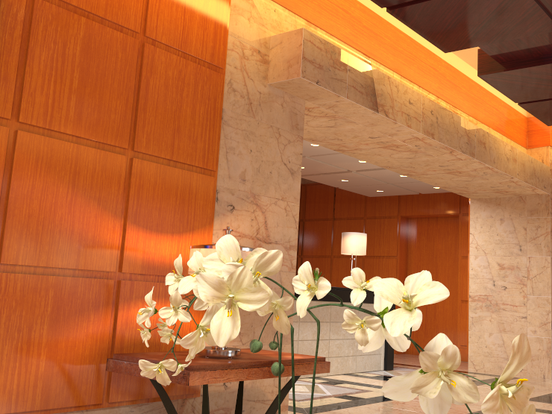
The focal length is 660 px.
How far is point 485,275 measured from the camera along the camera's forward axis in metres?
10.4

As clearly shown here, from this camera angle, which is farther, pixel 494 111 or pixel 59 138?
pixel 494 111

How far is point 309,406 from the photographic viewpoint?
6.21 metres

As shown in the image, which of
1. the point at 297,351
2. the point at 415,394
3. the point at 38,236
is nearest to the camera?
the point at 415,394

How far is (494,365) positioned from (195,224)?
23.0 feet

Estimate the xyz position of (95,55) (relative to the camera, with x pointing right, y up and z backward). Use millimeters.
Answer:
(-1134, 956, -4199)

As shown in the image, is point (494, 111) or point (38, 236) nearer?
point (38, 236)

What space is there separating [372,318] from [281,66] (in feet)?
15.0

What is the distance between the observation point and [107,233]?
4218mm

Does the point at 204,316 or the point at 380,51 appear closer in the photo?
the point at 204,316

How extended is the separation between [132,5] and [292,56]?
145 cm

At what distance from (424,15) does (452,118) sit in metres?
2.39

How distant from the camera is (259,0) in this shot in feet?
18.0

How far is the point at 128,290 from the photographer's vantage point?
4.33 meters

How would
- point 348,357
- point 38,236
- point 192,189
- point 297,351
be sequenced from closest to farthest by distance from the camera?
1. point 38,236
2. point 192,189
3. point 297,351
4. point 348,357

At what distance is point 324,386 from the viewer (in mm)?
7666

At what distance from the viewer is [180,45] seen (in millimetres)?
4744

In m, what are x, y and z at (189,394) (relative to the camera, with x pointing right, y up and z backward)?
(-0.61, -1.31, -4.71)

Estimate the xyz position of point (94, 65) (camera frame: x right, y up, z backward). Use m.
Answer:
(-1.14, 0.89, -4.19)

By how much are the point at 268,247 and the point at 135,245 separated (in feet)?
4.49

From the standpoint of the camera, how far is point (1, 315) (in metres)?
3.69

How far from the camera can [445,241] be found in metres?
12.7

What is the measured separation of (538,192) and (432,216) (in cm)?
325
